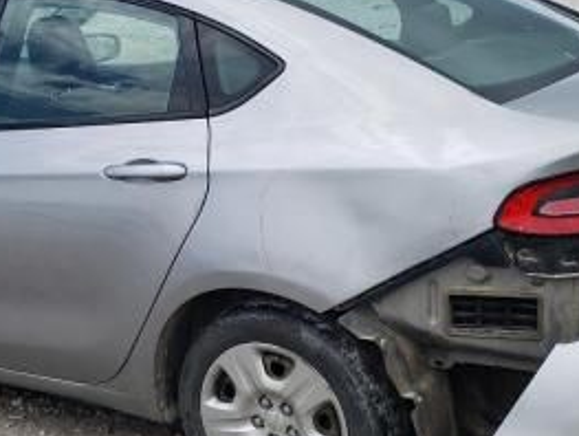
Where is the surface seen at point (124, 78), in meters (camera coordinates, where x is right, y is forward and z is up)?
(-0.49, 3.35, 0.41)

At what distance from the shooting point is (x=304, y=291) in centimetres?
291

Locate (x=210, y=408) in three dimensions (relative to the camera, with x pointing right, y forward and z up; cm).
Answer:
(-23, 321, -55)

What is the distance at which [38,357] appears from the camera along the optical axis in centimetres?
357

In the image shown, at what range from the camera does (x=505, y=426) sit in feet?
8.63

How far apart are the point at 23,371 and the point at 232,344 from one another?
92 cm

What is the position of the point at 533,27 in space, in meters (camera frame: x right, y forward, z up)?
(0.75, 3.56, 0.58)

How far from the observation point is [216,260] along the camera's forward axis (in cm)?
303

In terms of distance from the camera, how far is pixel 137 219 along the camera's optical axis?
125 inches

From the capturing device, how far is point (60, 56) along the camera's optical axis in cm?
351

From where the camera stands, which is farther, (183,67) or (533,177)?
(183,67)

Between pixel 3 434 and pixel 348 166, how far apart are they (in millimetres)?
1818

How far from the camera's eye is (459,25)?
338 centimetres

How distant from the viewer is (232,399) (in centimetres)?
319

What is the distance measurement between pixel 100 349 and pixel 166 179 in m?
0.63

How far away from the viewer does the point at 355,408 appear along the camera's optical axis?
2.93 m

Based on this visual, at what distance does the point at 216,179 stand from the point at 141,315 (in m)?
0.50

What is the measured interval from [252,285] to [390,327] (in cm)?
39

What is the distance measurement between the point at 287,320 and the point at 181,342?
1.47ft

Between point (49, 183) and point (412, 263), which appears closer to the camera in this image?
point (412, 263)
